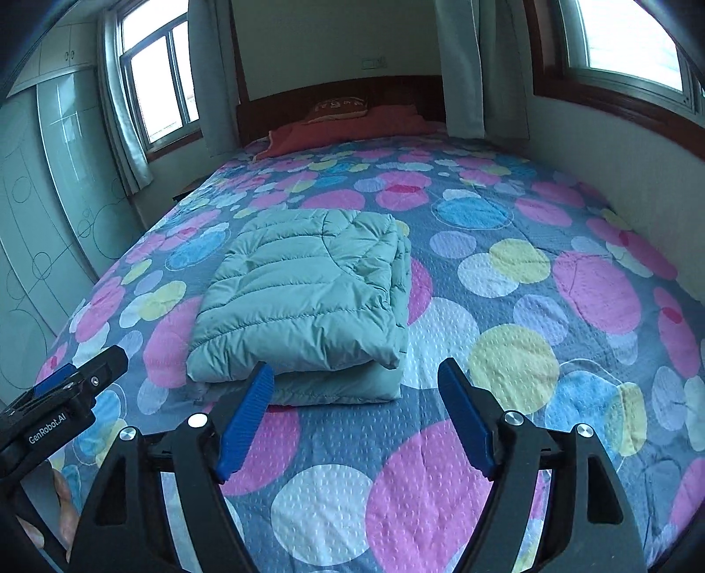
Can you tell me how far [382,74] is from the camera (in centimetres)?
138.4

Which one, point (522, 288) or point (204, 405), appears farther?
point (522, 288)

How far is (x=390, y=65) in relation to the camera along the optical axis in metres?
1.338

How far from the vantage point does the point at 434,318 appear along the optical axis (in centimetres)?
30.3

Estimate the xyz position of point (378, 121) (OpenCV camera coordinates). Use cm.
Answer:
(11.6, -93.2, 123.1)

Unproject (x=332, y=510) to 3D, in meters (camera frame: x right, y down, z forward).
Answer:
(-0.018, 0.162, 0.157)

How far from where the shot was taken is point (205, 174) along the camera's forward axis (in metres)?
1.776

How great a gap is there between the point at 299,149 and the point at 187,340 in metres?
1.255

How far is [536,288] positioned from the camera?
304 mm

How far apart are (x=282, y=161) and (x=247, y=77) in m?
1.062

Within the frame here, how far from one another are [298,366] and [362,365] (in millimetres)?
57

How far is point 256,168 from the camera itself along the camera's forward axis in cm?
109.0

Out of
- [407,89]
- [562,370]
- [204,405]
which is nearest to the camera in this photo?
[562,370]

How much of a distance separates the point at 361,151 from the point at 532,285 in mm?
888

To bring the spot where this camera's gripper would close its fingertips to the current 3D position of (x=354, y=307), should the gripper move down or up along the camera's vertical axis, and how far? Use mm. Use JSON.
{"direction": "up", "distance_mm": 27}

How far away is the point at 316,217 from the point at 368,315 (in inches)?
8.20

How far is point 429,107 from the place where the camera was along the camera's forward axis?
1452 millimetres

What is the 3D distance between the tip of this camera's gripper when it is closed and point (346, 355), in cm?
6.3

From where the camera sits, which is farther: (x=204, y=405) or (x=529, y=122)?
(x=529, y=122)

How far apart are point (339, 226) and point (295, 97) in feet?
5.544

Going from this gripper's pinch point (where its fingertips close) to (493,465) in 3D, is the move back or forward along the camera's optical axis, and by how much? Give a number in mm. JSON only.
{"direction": "back", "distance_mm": 71}

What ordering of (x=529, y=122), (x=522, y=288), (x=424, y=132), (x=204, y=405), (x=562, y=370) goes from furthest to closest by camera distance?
(x=424, y=132) > (x=529, y=122) > (x=522, y=288) > (x=204, y=405) > (x=562, y=370)

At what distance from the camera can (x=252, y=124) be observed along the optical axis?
59.45 inches

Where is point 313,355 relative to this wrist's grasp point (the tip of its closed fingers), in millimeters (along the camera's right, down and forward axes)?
(-33, 6, 61)

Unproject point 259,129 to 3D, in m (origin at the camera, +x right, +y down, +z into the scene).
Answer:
(-0.680, -1.155, 1.536)

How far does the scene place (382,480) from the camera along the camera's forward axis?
0.578 ft

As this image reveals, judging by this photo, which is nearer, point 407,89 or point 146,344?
point 146,344
